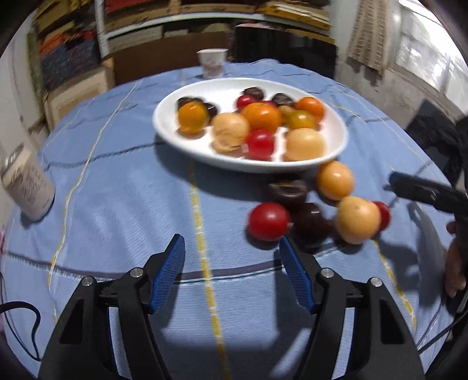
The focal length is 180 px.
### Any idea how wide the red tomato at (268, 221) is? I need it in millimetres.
~29mm.

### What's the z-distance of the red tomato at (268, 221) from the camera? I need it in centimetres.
~12.0cm.

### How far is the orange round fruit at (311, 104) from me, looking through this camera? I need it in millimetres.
~204mm.

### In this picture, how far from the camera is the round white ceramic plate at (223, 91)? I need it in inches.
~11.2in.

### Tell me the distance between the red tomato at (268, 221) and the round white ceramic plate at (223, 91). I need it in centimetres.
~26.2cm.

